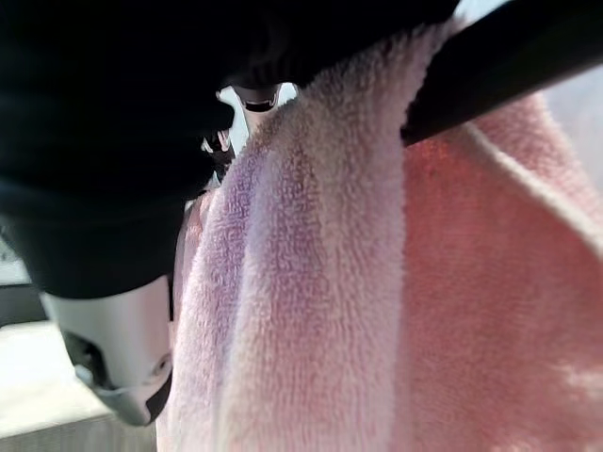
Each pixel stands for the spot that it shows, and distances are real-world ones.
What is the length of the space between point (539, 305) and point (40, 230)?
147 mm

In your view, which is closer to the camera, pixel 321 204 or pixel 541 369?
pixel 321 204

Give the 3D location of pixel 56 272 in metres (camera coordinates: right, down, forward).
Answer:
(-0.058, 0.008, 0.075)

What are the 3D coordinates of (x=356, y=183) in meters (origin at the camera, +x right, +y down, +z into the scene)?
(0.017, -0.014, 0.072)

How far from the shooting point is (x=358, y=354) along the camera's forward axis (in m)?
0.08

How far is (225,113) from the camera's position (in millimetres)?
64

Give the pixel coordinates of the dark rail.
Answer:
(508,65)

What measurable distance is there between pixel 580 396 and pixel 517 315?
0.04 metres

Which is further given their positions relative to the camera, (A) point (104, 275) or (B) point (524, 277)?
(B) point (524, 277)

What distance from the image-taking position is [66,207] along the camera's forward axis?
5.7 centimetres

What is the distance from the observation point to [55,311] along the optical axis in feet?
0.27

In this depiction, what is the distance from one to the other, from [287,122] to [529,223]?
0.09m

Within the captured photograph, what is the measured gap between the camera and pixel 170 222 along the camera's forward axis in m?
0.07

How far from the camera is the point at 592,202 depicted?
0.343 feet

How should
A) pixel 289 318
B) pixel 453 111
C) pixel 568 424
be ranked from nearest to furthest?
pixel 453 111 < pixel 289 318 < pixel 568 424

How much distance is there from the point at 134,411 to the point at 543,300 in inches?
5.43

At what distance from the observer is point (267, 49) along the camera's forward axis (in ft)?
0.21

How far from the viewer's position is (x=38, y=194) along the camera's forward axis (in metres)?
0.06
